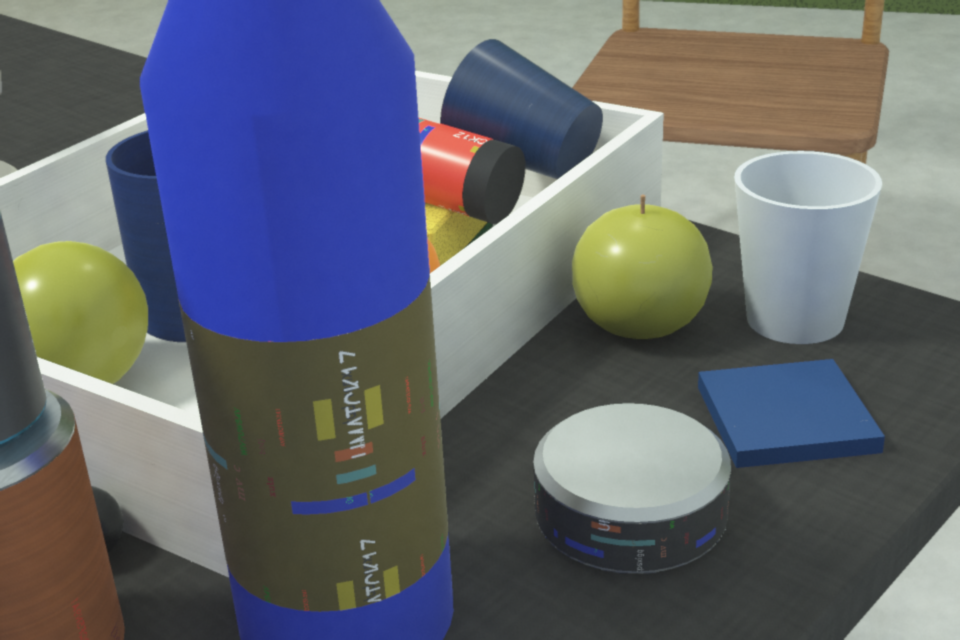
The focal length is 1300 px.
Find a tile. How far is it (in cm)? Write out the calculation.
Location: (788, 413)
Endpoints: (714, 420), (863, 405)
Span in the image = √((863 − 714)² + (420 − 405)²) = 150 px
Actual span ≈ 7.3 cm
Depth = focal length × actual span ÷ span in the image = 1300 × 7.3 ÷ 150 = 63.3 cm
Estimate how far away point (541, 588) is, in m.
0.541
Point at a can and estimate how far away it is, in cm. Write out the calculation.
Location: (632, 488)
Endpoints: (534, 489), (729, 489)
Span in the image = 729 − 534 = 195 px
Actual span ≈ 8.2 cm
Depth = focal length × actual span ÷ span in the image = 1300 × 8.2 ÷ 195 = 54.7 cm
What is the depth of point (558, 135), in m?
0.753
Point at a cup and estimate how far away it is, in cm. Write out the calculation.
Location: (522, 108)
Endpoints: (454, 73), (594, 148)
Span in the image = √((594 − 454)² + (148 − 73)²) = 159 px
Actual span ≈ 9.5 cm
Depth = focal length × actual span ÷ span in the image = 1300 × 9.5 ÷ 159 = 77.7 cm
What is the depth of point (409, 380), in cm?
44.9
